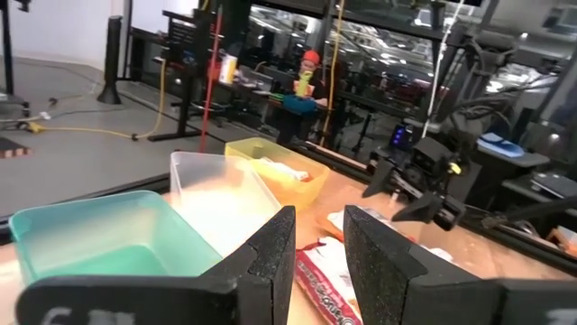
(1) How far in front of the end effector tip, along its axis, is the yellow plastic bin at (295, 192)? Reply in plain English.
Solution: 37.4 centimeters forward.
(2) For alignment with the yellow plastic bin at (295, 192), what lateral step should the arm take? Reply in plain English.
Solution: Roughly 0.4 centimeters to the left.
